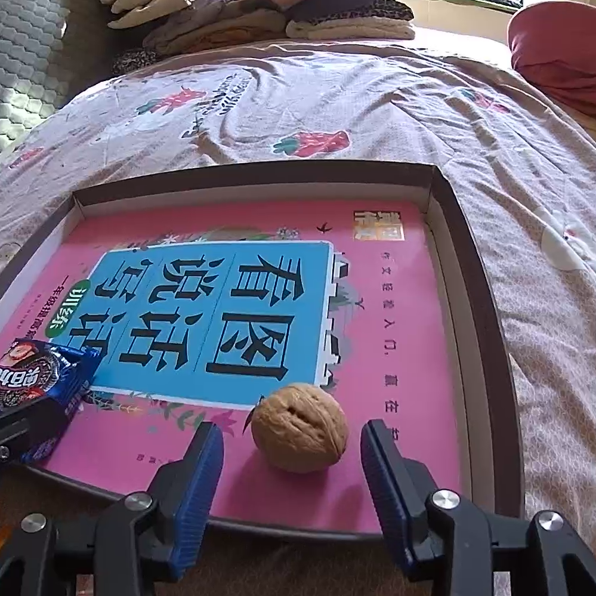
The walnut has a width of 1.2 inches.
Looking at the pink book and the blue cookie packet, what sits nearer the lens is the blue cookie packet.
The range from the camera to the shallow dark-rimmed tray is 6.1 inches.
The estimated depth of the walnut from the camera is 4.6 inches.
